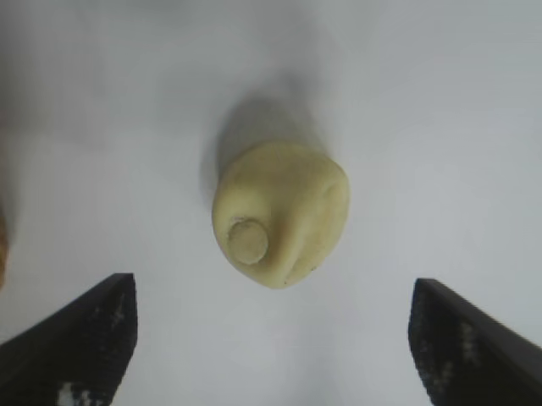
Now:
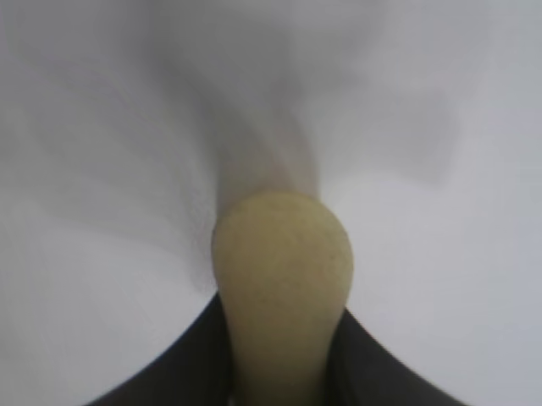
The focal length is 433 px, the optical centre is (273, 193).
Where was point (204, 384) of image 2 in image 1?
on the gripper
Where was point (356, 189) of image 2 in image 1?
[336, 152]
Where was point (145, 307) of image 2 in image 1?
[185, 240]
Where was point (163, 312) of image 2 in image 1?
[198, 244]
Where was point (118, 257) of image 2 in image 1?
[170, 199]
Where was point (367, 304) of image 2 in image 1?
[346, 240]
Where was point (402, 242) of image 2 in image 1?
[369, 192]
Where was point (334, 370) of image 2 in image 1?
on the gripper
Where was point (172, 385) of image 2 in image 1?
on the gripper
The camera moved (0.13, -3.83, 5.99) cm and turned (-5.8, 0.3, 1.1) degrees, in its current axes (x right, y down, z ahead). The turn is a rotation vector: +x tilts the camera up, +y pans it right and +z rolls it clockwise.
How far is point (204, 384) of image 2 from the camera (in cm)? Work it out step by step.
Same point in image 1: it moves with the camera, so can't triangulate
Estimated depth ≈ 6.9 cm
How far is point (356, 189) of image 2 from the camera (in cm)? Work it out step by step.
Same point in image 1: (336, 152)
Lens distortion: small
Without the rotation = (336, 152) rotated by (5.8, -0.3, -1.1) degrees = (333, 106)
Disparity in y = 106 - 189 = -83 px
Pixels from centre = 106 - 193 = -87 px
Depth = (focal length × move down - pixels from centre × move ahead) / disparity = (433 × (-3.83) - (-87) × 5.99) / (-83) = (-1658.39 - (-521.13)) / (-83) = -1137.26 / (-83) = 13.7 cm
